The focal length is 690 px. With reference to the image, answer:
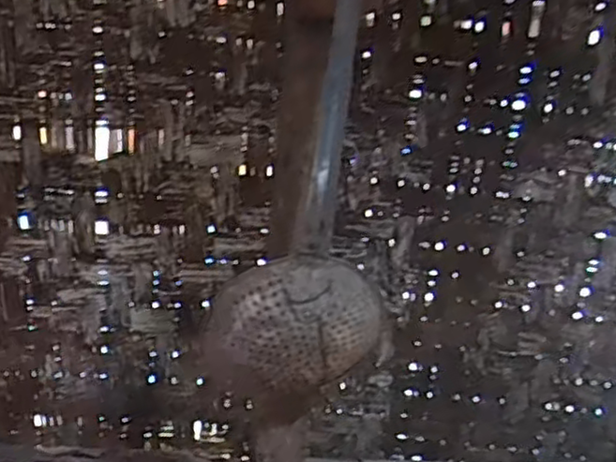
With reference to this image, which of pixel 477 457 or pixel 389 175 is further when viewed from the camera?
pixel 477 457

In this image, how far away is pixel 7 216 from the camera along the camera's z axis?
0.75 m

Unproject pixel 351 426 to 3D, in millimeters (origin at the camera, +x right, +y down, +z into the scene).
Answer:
(59, 272, 941)

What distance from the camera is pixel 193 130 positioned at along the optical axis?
0.77 m

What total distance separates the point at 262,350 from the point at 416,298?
310mm

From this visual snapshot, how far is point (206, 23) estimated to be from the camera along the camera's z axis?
742 millimetres

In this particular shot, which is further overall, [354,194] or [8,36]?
[354,194]

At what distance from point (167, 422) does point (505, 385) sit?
18.06 inches

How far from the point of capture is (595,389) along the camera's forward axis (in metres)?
0.95

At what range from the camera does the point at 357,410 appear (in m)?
0.94

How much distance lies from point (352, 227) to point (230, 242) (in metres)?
0.15

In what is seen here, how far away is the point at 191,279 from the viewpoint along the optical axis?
825mm

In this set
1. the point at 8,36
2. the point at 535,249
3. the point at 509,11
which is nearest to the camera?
the point at 8,36

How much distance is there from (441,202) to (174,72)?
0.35 meters

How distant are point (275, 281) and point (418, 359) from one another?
0.36 metres

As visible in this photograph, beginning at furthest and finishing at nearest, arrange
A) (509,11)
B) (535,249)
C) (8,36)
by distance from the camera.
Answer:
(535,249)
(509,11)
(8,36)

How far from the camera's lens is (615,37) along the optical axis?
0.84 metres

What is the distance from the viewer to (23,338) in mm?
812

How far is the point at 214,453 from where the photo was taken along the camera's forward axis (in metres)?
0.91

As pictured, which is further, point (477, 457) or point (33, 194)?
point (477, 457)

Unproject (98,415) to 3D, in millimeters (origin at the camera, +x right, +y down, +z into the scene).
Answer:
(-280, 247, 869)

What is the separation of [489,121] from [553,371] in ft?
1.14

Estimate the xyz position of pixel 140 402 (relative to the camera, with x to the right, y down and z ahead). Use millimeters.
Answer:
(-224, 230, 878)
